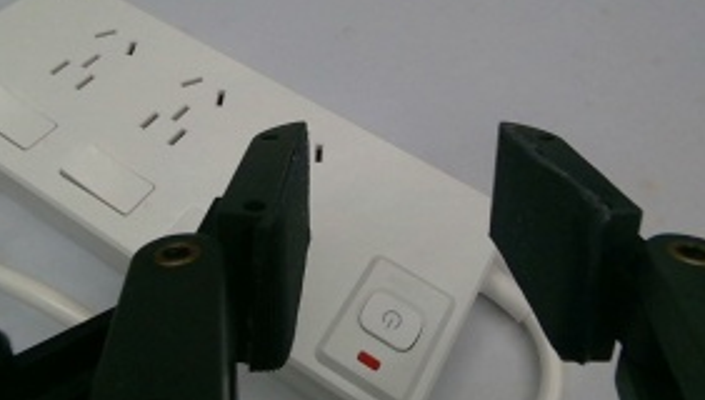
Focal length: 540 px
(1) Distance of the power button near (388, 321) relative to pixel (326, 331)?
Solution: roughly 0.018 m
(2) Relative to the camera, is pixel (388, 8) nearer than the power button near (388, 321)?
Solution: nope
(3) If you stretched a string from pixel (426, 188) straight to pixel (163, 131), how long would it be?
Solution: roughly 0.095 m
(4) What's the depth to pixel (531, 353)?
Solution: roughly 0.188 m
